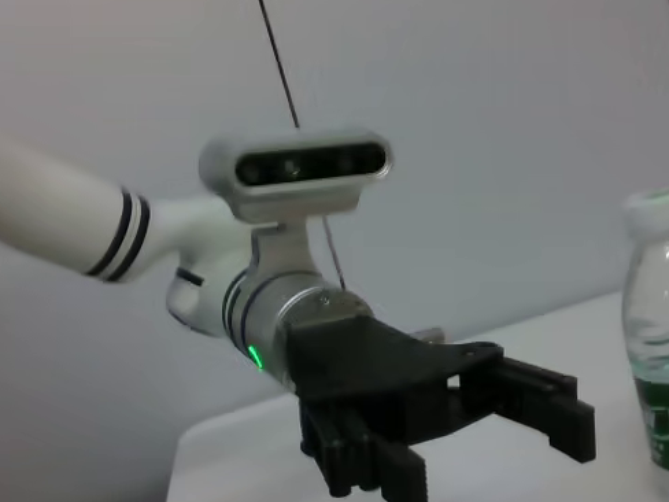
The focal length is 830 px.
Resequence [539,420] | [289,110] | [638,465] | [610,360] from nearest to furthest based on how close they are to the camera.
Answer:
[539,420] < [638,465] < [610,360] < [289,110]

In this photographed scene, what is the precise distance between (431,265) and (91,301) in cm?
33.8

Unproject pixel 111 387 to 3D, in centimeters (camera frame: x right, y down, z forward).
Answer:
(-21.9, 13.5, 83.4)

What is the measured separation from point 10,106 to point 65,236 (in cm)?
32.1

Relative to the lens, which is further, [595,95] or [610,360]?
[595,95]

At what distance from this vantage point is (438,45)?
811 millimetres

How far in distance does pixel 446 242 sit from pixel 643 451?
357mm

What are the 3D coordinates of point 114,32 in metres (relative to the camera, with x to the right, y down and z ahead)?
(-0.200, -0.199, 0.776)

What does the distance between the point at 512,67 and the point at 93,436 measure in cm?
55.3

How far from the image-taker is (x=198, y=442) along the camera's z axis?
78.6 cm

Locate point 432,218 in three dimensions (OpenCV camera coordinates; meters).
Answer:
(0.100, -0.033, 0.845)

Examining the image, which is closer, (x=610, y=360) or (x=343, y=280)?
(x=610, y=360)

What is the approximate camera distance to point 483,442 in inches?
24.12

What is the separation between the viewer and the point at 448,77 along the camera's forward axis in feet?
2.684

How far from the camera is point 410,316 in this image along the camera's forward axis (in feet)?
2.824

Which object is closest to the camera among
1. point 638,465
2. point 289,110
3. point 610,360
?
point 638,465

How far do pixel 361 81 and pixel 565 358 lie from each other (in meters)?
0.326

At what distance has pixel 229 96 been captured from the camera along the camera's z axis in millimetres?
799

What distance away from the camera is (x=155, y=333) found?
0.832m

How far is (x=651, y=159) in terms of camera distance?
856 mm

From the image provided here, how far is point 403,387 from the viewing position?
34.4 cm

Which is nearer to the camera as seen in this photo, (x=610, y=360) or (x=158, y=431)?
(x=610, y=360)

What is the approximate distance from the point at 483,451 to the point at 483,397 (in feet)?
0.805
